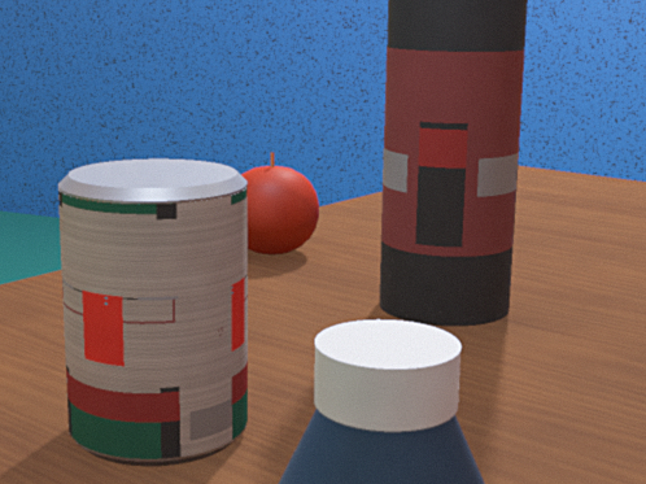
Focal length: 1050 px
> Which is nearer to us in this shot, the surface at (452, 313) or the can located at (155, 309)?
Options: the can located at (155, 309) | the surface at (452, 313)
the can located at (155, 309)
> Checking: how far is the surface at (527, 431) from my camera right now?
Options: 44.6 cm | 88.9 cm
44.6 cm
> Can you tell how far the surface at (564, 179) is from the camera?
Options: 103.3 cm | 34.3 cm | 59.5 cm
103.3 cm
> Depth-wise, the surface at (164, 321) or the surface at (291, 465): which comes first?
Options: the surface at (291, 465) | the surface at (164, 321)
the surface at (291, 465)
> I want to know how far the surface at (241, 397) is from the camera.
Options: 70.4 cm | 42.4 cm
42.4 cm
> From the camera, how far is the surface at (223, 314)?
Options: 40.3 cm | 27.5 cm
40.3 cm
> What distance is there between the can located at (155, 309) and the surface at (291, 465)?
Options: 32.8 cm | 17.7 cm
17.7 cm
